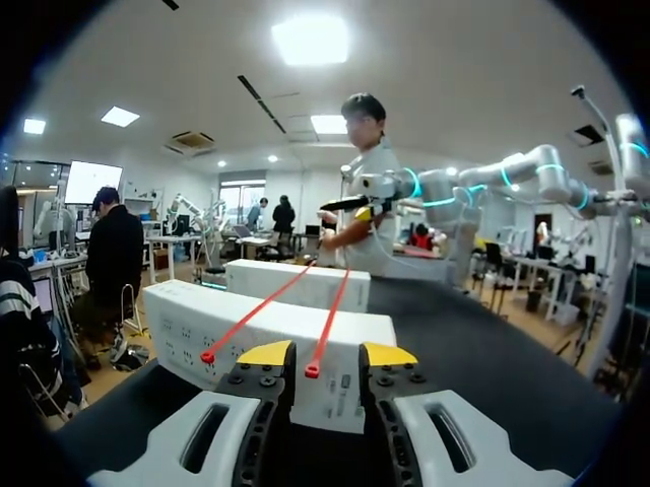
**Question:** Please report how much more distance separates the camera from the surface at (308, 231) than from the surface at (273, 276). In metres, please.
**Answer:** 4.33 m

**Question:** Checking: how far is the surface at (286, 132) from my camera right now, in metres?
**Answer:** 3.29 m

**Question:** What's the distance from my viewpoint to the surface at (476, 312), in metres?
**Answer:** 0.48 m

**Question:** Can you tell how far the surface at (400, 390) is from the camera, in metres?
**Answer:** 0.06 m

